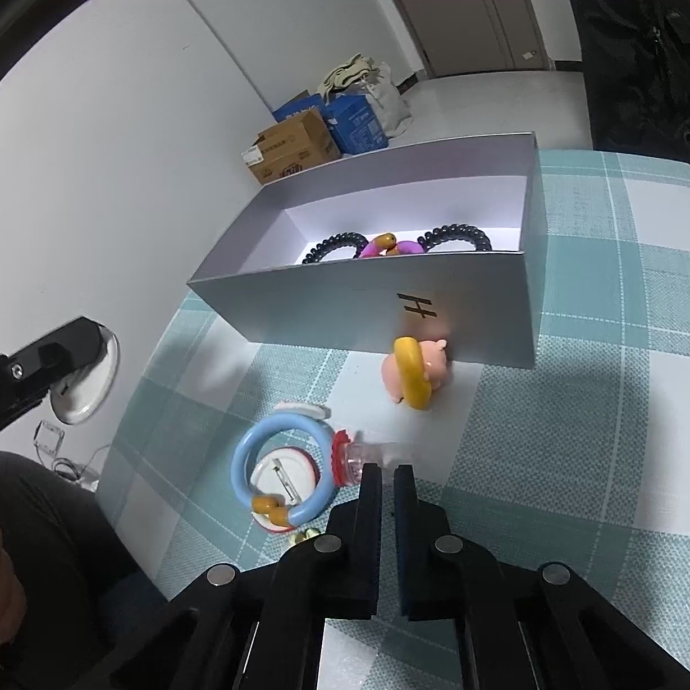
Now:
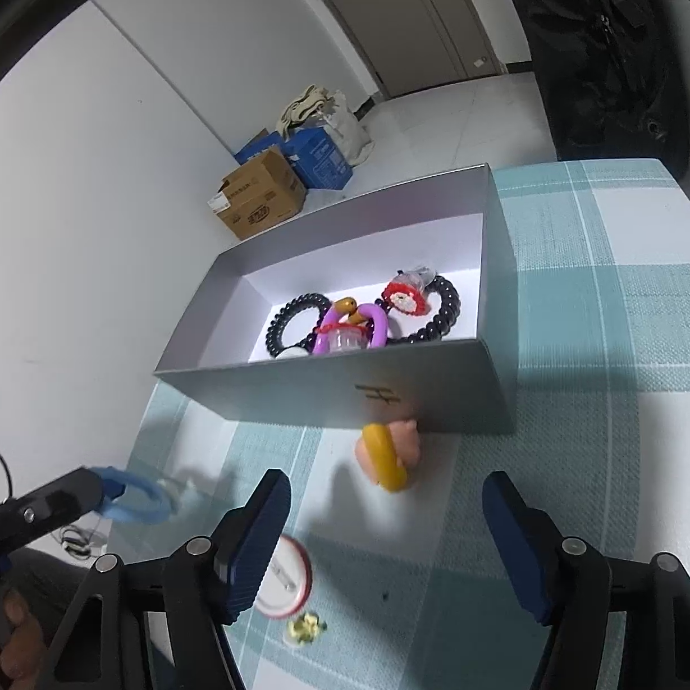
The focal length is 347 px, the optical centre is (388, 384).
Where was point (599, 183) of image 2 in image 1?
[631, 175]
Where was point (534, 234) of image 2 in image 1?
[566, 207]
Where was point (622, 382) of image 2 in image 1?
[636, 339]
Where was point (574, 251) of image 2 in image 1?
[601, 226]
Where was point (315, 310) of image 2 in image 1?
[351, 248]
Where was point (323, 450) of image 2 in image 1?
[346, 370]
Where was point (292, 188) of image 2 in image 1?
[327, 150]
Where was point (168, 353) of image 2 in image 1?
[206, 264]
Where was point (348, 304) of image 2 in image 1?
[388, 239]
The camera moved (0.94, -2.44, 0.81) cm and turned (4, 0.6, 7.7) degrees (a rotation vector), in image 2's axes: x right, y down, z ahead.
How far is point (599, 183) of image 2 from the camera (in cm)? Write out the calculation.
Same point in image 1: (631, 175)
Lens distortion: too large to triangulate
Depth ≈ 16.9 cm
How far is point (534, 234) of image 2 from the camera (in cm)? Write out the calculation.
Same point in image 1: (566, 207)
Lens distortion: too large to triangulate
Depth ≈ 17.3 cm
